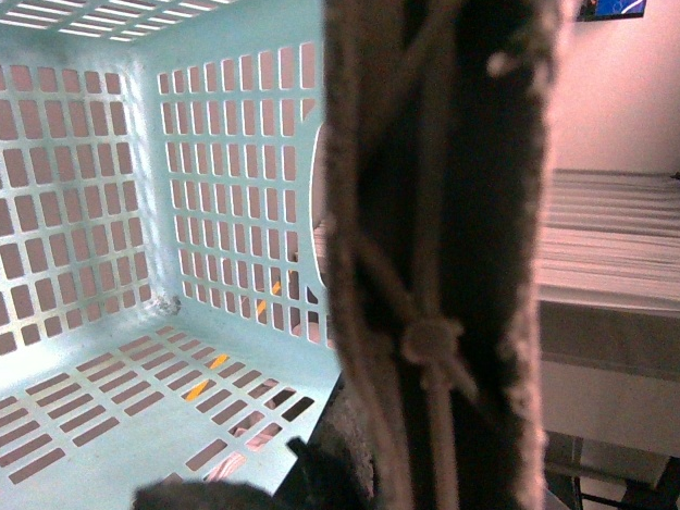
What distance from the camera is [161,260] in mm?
337

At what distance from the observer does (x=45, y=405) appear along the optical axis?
0.869ft

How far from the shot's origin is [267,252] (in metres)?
0.28

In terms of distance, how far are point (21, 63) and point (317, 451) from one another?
0.938 ft

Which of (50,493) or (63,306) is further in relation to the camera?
(63,306)

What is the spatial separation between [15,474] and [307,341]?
171 mm

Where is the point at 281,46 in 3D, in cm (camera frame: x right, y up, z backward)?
(-3.1, 11.0, -23.0)

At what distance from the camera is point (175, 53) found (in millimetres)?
270

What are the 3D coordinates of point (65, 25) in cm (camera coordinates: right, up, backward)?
(-15.4, 12.9, -24.3)

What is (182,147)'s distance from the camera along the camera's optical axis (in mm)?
302

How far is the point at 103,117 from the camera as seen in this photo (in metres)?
0.28

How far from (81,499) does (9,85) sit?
0.740 feet

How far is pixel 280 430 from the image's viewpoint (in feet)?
0.80

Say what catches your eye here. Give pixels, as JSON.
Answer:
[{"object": "zip tie", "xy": [425, 343]}]

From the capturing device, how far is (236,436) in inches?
9.45

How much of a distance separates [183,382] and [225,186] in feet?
0.43

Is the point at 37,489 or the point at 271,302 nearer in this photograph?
the point at 37,489
